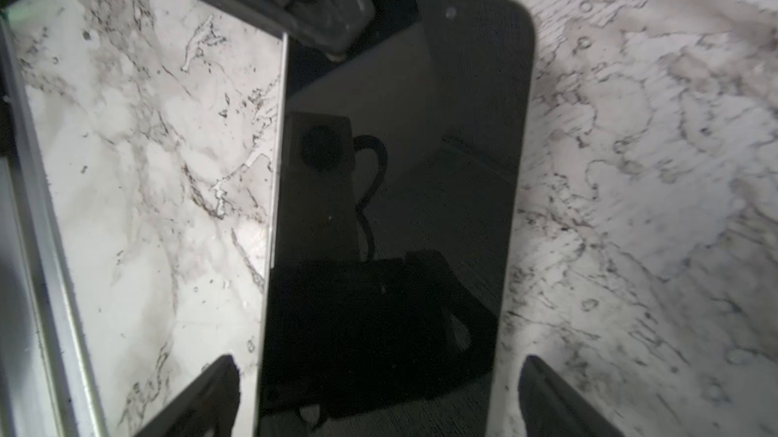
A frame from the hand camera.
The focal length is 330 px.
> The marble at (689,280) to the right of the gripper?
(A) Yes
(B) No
A
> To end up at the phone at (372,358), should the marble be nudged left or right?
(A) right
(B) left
B
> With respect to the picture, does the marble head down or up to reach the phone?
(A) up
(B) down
B
